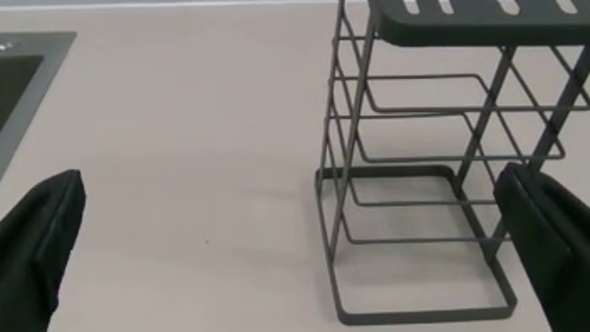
Q1. Calculate the distance from the surface at (x=279, y=238) to the surface at (x=76, y=316). In inches, please. Number only.
A1. 5.9

Q2. Give me the depth of the surface at (x=274, y=294). In inches, please. Number only.
A2. 14.2

Q3. Which one is more in the foreground, the surface at (x=279, y=238) or the surface at (x=76, y=316)?
A3. surface at (x=76, y=316)

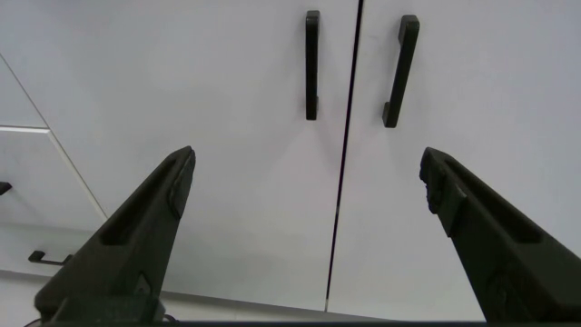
Q4. Calculate the distance from the surface at (x=74, y=152) to the white cabinet doors seen at (x=227, y=136). In inches, please. Number only.
A4. 9.3

Q5. Give me the depth of the white cabinet doors seen at (x=227, y=136). In inches, please. Number only.
A5. 14.4

Q6. Which one is more in the foreground, the surface at (x=469, y=56) or the surface at (x=74, y=152)?
A6. surface at (x=469, y=56)

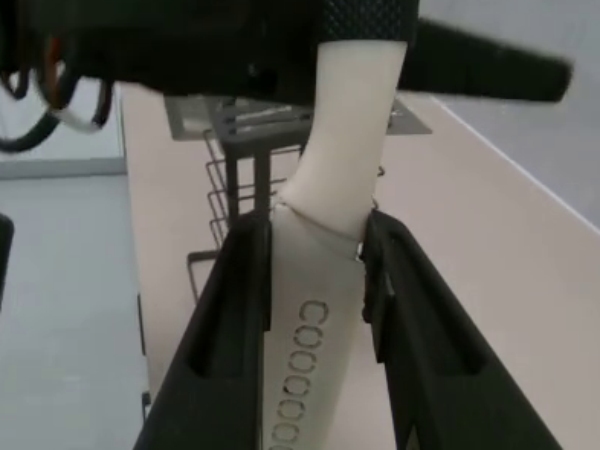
Q7. Calculate the distance from the surface at (x=101, y=330) to the slatted top shelf seen at (x=225, y=121). In inches, please. Number only.
A7. 46.1

Q8. Give me the depth of the slatted top shelf seen at (x=225, y=121). In inches, please. Number only.
A8. 13.0

Q9. Which one is more in the foreground, the surface at (x=371, y=447) or the surface at (x=420, y=135)?
A9. surface at (x=371, y=447)

